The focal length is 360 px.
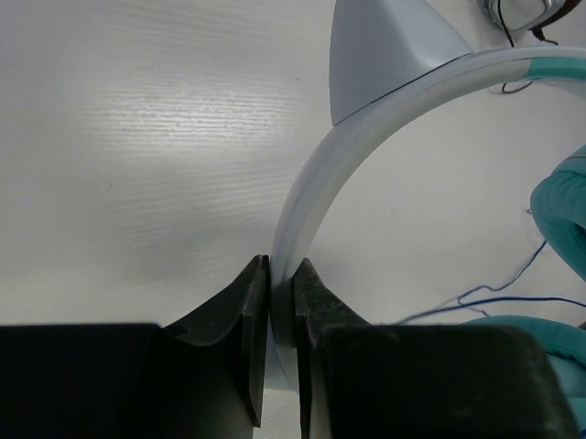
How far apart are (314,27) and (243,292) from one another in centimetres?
26.0

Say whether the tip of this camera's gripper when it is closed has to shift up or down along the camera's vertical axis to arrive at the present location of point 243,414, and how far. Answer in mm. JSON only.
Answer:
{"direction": "down", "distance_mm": 25}

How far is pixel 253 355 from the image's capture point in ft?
0.301

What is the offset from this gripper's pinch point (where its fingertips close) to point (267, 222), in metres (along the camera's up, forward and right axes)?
(0.018, 0.118, -0.015)

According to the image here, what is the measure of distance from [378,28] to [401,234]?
25.3cm

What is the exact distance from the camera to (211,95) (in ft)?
0.803

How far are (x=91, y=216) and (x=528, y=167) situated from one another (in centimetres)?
49.9

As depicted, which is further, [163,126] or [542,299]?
[542,299]

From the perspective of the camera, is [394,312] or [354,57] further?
[394,312]

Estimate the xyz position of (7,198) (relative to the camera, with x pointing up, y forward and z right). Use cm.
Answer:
(1.4, 18.7, -15.2)

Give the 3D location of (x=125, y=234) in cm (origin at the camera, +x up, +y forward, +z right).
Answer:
(-0.6, 21.7, -10.3)

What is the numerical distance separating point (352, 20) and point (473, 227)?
347 millimetres

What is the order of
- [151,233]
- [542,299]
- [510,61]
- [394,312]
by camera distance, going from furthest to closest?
1. [542,299]
2. [394,312]
3. [151,233]
4. [510,61]

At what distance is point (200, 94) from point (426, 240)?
25.0cm

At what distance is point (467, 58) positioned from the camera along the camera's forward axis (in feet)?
0.352

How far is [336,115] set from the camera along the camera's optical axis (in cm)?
12.4

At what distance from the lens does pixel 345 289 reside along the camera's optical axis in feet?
1.002

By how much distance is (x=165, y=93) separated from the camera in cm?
22.9

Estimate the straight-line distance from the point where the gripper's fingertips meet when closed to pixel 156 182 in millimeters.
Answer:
121

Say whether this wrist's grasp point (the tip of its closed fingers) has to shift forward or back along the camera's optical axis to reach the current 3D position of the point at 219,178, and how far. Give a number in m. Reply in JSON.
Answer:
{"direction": "forward", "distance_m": 0.098}

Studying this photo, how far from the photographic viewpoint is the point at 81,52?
0.205 meters

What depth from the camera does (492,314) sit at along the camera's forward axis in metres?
0.419

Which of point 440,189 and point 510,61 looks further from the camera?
point 440,189

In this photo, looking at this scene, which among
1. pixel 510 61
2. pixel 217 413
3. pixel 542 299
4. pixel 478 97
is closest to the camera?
pixel 217 413

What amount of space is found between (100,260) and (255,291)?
0.149m

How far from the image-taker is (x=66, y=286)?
0.201 metres

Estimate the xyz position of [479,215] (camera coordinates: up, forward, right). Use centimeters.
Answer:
(1.1, 40.6, 20.9)
